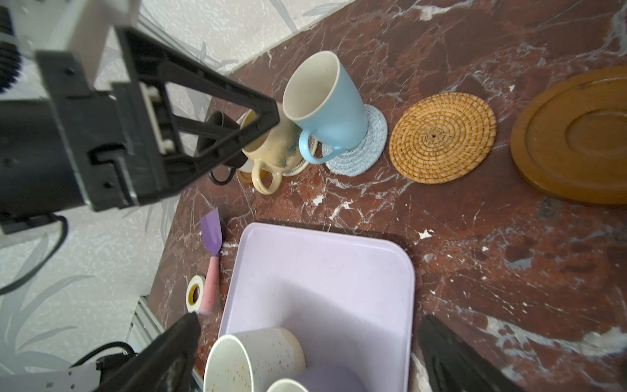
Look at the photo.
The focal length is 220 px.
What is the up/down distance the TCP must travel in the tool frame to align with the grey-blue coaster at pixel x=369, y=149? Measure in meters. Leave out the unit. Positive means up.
0.005
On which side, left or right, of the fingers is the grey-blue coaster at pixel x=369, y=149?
right
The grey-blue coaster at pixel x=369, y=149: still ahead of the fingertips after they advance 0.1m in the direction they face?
yes
